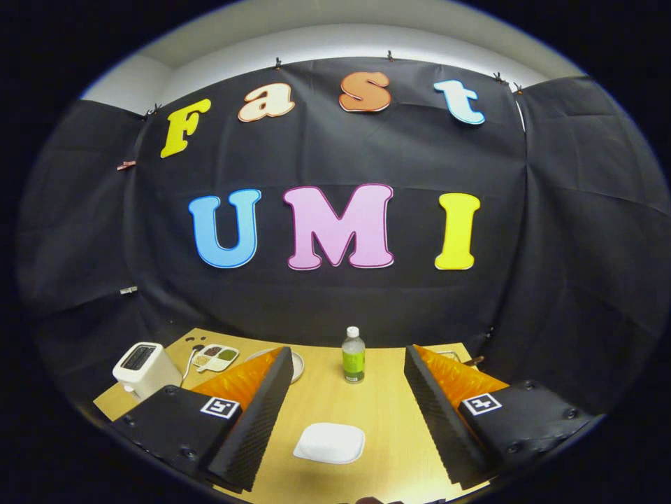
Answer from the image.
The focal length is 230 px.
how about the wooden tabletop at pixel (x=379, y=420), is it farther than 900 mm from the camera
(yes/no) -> no
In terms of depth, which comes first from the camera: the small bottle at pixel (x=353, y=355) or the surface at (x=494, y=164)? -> the small bottle at pixel (x=353, y=355)
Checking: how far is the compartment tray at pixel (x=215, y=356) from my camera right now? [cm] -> 67.4 cm
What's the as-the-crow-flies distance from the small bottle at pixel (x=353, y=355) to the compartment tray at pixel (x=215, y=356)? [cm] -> 53.0 cm
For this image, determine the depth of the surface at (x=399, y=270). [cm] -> 76.5 cm
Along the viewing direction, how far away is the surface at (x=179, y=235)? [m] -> 0.850 m
